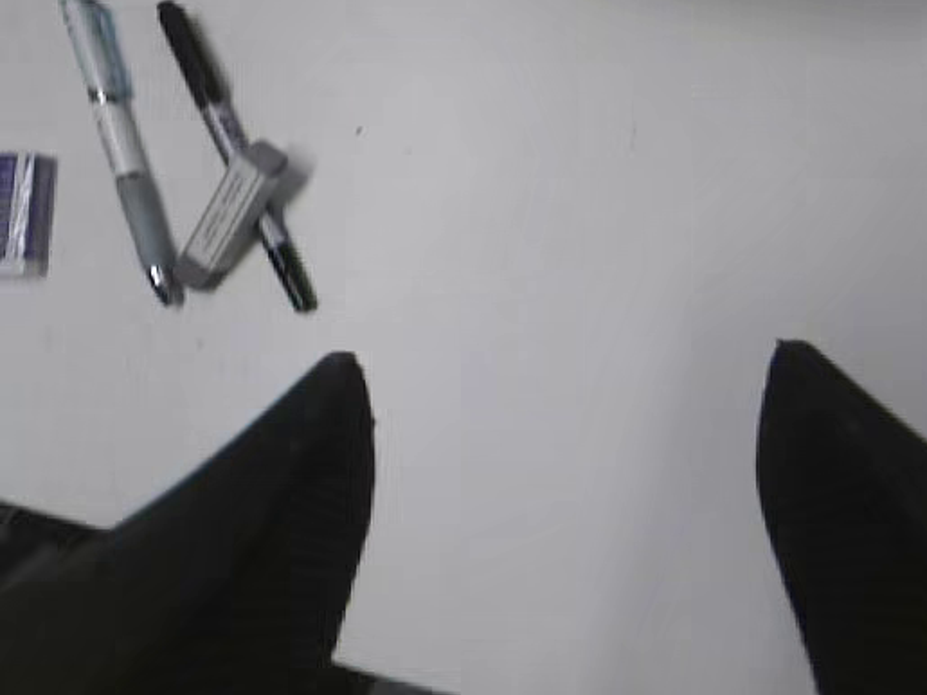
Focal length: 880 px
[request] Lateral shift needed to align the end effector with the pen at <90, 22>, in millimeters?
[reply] About 181 mm to the left.
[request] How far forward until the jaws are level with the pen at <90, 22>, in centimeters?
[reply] It's 25.1 cm.
